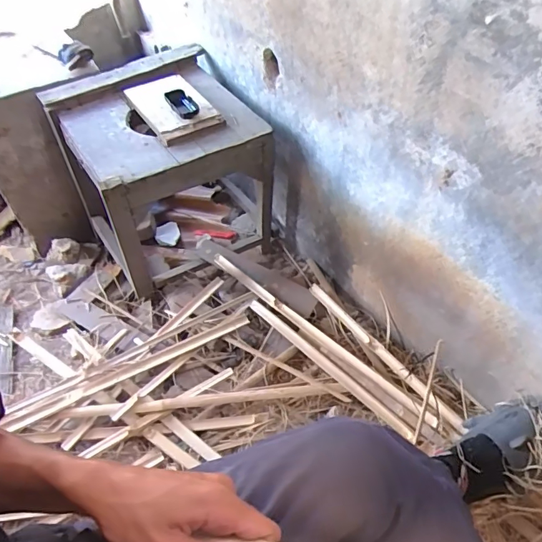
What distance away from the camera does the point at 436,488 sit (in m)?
0.493

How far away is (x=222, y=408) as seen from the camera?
1.059m

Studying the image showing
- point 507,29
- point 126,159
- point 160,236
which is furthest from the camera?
point 160,236

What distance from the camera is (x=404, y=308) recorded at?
1.102 meters

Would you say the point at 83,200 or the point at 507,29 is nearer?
the point at 507,29

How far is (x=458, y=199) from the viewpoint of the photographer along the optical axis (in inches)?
31.64

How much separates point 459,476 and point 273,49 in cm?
93.5

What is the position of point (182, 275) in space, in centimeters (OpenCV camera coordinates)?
(-24.8, 1.3, 129.1)

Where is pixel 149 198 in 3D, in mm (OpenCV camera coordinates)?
(-279, -166, 1057)

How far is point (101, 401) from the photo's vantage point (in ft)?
3.427

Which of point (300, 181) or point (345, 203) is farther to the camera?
point (300, 181)

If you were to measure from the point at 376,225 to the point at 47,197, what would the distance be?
91.4cm

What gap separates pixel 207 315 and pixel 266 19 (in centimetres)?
71.6

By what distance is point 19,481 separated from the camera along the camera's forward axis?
1.272 ft

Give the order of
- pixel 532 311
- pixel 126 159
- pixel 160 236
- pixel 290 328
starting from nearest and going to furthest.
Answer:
pixel 532 311, pixel 126 159, pixel 290 328, pixel 160 236

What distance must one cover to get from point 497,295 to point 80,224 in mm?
1106

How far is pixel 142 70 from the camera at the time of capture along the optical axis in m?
1.260

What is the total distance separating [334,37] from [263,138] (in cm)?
28.1

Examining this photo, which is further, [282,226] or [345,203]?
[282,226]

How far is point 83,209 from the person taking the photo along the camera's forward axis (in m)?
1.315

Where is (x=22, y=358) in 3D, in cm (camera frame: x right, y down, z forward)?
(-63.4, 22.3, 117.0)

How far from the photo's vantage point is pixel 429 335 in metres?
1.059

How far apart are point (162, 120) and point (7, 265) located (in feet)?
2.234
